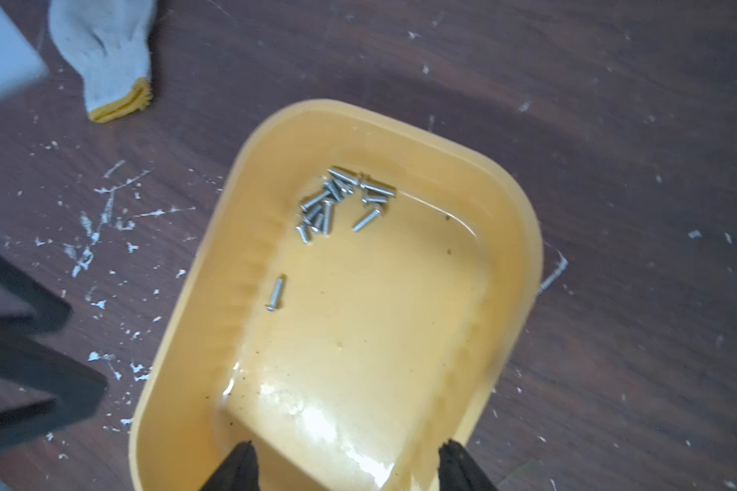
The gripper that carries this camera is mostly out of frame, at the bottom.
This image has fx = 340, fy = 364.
What is the depth gap between the gripper fingertips and the white glove, along the approach direction only? (Unit: centimeters) Answer: 27.5 centimeters or so.
The distance from the gripper fingertips to the single screw is what? (Unit: centimeters) Answer: Around 16.3 centimeters to the single screw.
Lining up with the white glove — what's the left/right and up/down move for the gripper? (Unit: centimeters) Answer: 20.5 centimeters to the left and 12.1 centimeters up.
